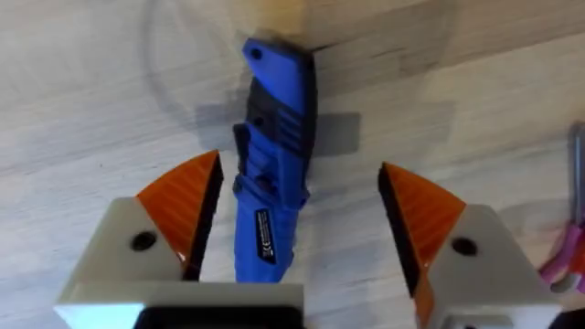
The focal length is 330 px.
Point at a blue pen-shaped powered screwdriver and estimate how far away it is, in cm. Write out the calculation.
Pixel: (272, 174)
Endpoints: (238, 159), (308, 164)
Size in pixels = √((308 − 238)² + (164 − 159)²) = 70 px
Real size ≈ 4.9 cm
Depth = focal length × real size / size in pixels = 330 × 4.9 / 70 = 23.1 cm
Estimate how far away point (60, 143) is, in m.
0.245
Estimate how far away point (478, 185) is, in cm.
29.0
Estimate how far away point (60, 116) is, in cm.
23.5
